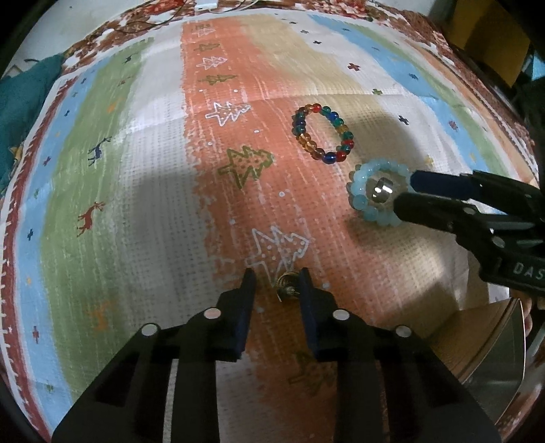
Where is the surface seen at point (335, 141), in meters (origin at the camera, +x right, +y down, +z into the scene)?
(0.052, -0.074, 0.169)

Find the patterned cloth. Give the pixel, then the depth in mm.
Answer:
(136, 177), 141 mm

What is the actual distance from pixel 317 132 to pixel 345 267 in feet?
0.39

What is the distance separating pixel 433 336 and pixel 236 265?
164mm

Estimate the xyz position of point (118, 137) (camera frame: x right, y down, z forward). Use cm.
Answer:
(-16.1, -8.9, 15.5)

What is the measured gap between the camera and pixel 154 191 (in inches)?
5.44

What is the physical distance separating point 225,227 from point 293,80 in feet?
0.61

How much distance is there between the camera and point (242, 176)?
0.15 meters

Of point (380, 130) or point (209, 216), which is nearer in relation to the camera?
point (209, 216)

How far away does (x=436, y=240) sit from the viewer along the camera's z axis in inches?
5.63

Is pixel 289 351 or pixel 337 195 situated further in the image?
pixel 337 195

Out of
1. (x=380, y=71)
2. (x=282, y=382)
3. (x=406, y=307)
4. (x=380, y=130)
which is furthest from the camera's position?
(x=380, y=71)

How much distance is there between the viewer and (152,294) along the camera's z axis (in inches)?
4.43

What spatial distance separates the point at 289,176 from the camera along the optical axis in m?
0.15

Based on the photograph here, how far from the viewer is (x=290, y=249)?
0.432ft

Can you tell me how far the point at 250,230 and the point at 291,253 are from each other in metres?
0.03

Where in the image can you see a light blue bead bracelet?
(374, 194)

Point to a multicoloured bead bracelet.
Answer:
(322, 133)

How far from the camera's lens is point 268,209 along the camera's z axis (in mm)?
140

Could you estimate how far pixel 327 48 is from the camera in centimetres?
25.1
